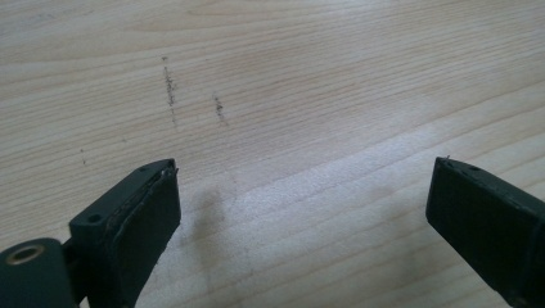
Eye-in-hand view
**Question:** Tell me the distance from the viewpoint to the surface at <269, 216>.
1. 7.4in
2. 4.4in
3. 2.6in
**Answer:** 2

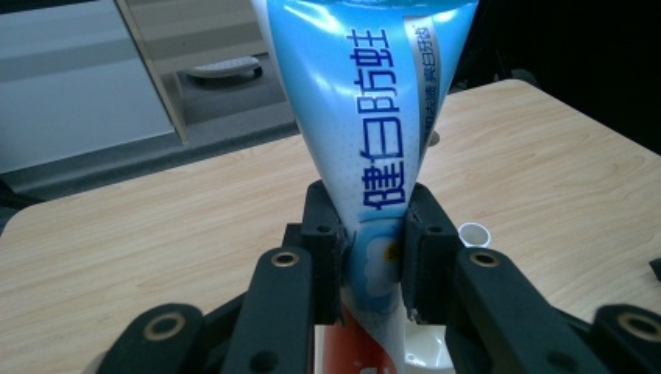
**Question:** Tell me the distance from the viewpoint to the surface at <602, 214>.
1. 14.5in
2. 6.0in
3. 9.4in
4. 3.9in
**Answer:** 1

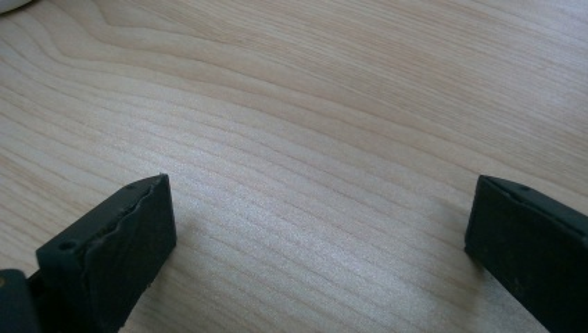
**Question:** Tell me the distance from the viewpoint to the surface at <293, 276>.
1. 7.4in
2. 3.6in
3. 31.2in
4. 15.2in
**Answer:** 2

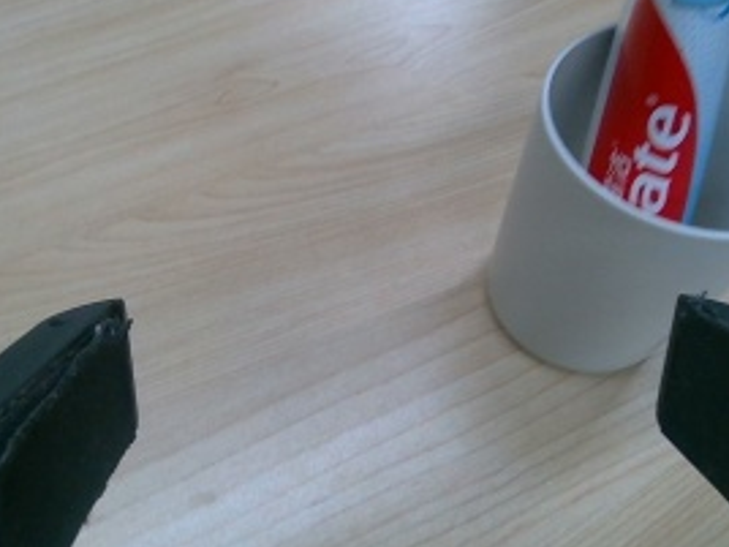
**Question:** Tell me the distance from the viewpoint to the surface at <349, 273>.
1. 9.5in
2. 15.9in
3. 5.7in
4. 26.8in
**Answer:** 1

